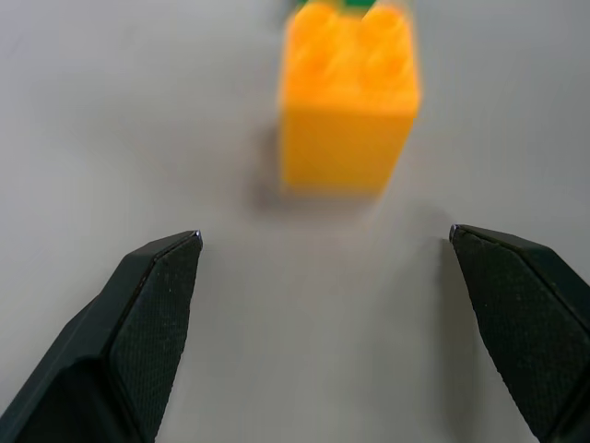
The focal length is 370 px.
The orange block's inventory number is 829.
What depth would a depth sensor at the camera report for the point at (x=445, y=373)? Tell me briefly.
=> About 0.093 m.
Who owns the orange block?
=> I can't tell from the photo who owns it.
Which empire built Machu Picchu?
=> The Inca Empire built Machu Picchu.
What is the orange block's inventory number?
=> The orange block's inventory number is 829.
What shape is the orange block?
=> Boxy, with round studs on top
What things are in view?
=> There are two dark gripper fingers, an orange toy block and part of something green on a grey surface.
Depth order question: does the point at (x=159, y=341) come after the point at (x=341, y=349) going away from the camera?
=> Nope.
